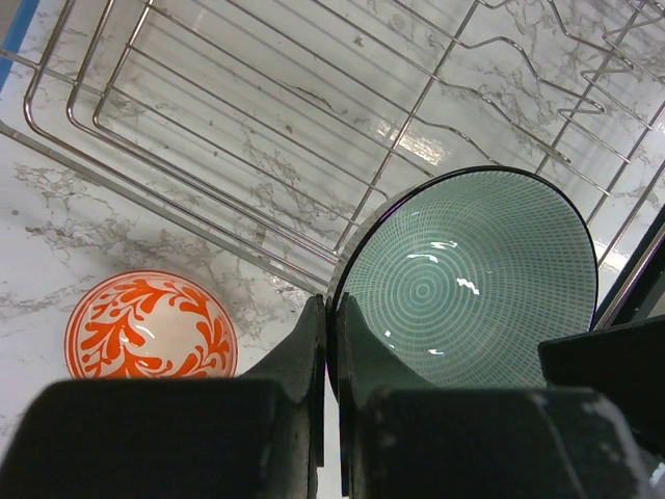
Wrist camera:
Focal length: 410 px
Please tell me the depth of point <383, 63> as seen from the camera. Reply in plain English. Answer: 31.3 centimetres, roughly.
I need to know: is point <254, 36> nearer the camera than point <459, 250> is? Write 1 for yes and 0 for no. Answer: 0
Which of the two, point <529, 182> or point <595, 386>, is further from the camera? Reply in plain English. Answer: That's point <529, 182>.
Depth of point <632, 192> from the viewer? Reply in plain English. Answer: 35.0 centimetres from the camera.
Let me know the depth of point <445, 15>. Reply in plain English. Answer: It's 31.0 centimetres away.
